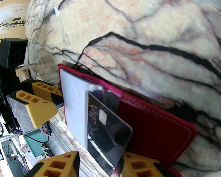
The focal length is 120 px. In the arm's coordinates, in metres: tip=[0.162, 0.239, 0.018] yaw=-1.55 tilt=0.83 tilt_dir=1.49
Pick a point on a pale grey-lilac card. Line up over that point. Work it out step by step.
Pale grey-lilac card: at (73, 103)
Going straight down, the gripper lands at: (104, 145)
Error right in the picture ≈ -0.054 m
Error up in the picture ≈ 0.018 m
Picture right, in the arm's axes = (cos(yaw), sin(yaw)) = (cos(-1.55), sin(-1.55)) = (0.021, -1.000)
Picture up, in the arm's axes = (-sin(yaw), cos(yaw)) = (1.000, 0.021)
Move = error right × picture right + error up × picture up = -0.054 × (0.021, -1.000) + 0.018 × (1.000, 0.021) = (0.017, 0.054) m
Goal = tip + move = (0.162, 0.239) + (0.017, 0.054) = (0.179, 0.293) m
Distance to move = √(0.017² + 0.054²) = 0.057 m
Lined up to begin with (within 0.02 m)? 0.057 ≥ 0.02, so no
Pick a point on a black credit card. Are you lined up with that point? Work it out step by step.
Black credit card: at (107, 127)
Going straight down, the gripper lands at: (104, 145)
Error right in the picture ≈ 0.000 m
Error up in the picture ≈ 0.021 m
Picture right, in the arm's axes = (cos(yaw), sin(yaw)) = (cos(-1.55), sin(-1.55)) = (0.021, -1.000)
Picture up, in the arm's axes = (-sin(yaw), cos(yaw)) = (1.000, 0.021)
Move = error right × picture right + error up × picture up = 0.000 × (0.021, -1.000) + 0.021 × (1.000, 0.021) = (0.021, 0.000) m
Goal = tip + move = (0.162, 0.239) + (0.021, 0.000) = (0.183, 0.239) m
Distance to move = √(0.021² + 0.000²) = 0.021 m
Lined up (within 0.02 m)? 0.021 ≥ 0.02, so no
